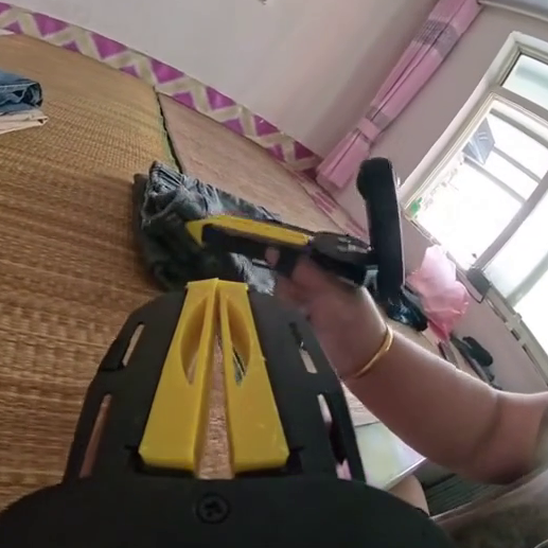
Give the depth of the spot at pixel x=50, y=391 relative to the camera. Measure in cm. Estimated at 29.5 centimeters.
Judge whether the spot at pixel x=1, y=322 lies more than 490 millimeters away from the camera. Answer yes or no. No.
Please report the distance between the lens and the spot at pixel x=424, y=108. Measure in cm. It's roughly 299.8 centimeters from the lens.
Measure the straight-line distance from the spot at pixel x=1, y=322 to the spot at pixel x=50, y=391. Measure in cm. About 12.8 centimeters apart.
